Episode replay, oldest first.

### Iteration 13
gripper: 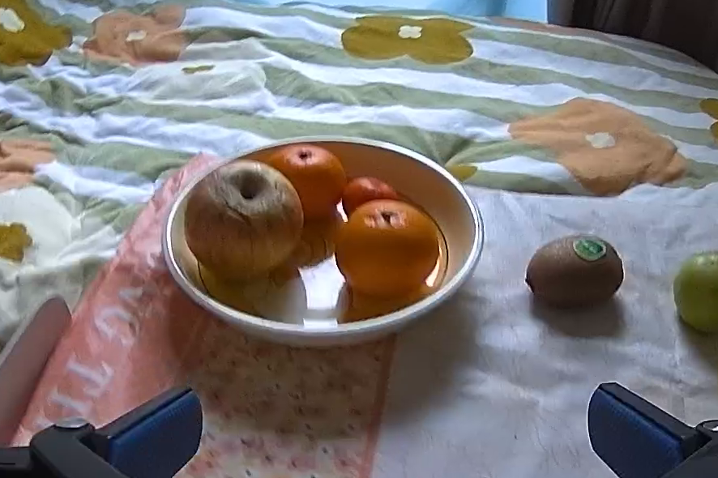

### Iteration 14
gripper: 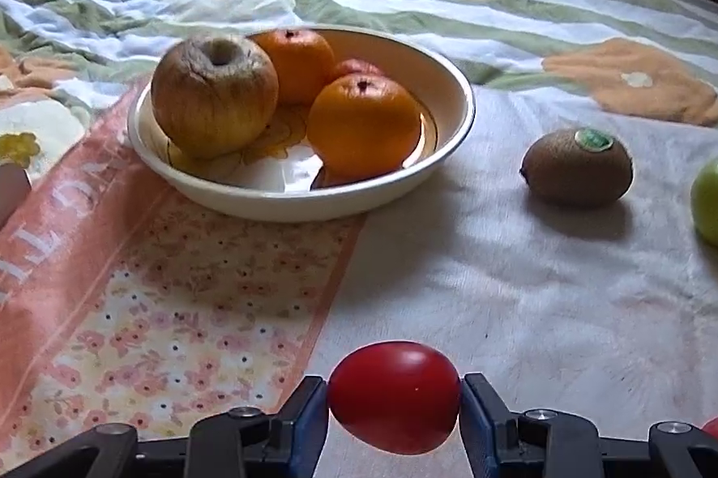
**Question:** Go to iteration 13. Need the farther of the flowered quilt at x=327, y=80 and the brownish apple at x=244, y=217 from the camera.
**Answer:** The flowered quilt

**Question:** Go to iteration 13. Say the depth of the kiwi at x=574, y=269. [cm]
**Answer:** Roughly 35.6 cm

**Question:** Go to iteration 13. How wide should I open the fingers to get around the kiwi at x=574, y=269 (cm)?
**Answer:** Roughly 4.5 cm

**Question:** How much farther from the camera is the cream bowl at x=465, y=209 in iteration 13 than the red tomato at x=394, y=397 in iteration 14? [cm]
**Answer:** 25.2 cm

